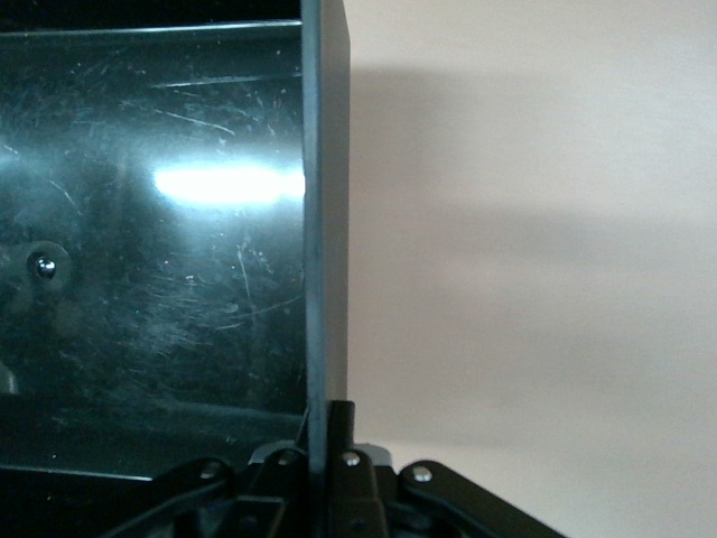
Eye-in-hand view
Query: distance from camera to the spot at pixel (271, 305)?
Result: Roughly 0.201 m.
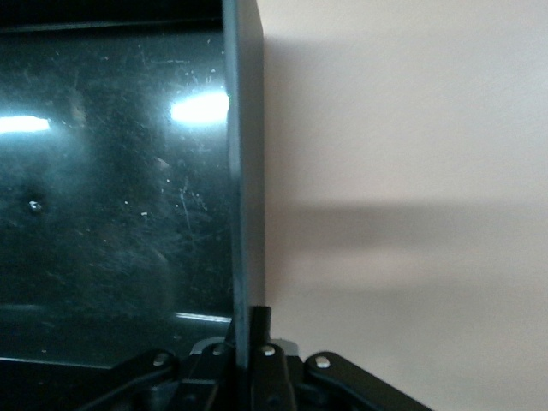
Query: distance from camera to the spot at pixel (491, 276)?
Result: Roughly 0.221 m.
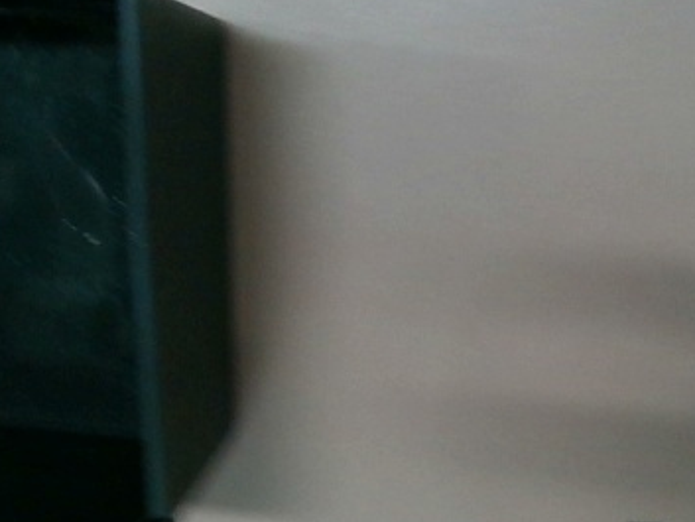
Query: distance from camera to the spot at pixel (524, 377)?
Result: Roughly 0.375 m.
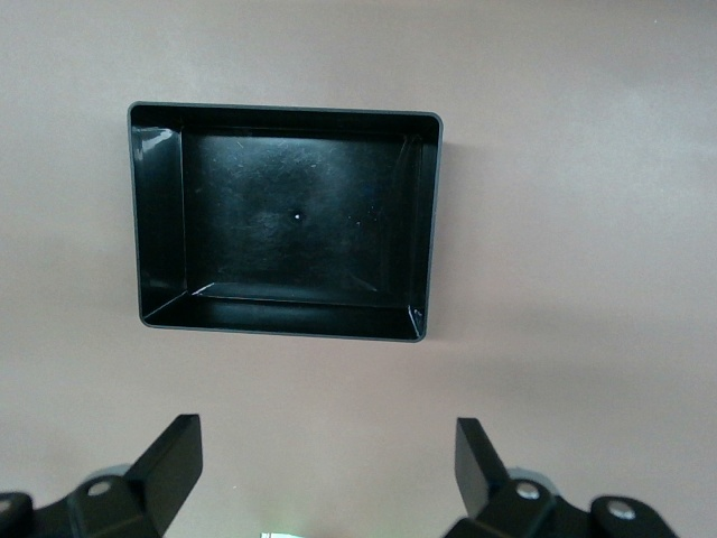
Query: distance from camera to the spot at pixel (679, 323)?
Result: Roughly 0.561 m.
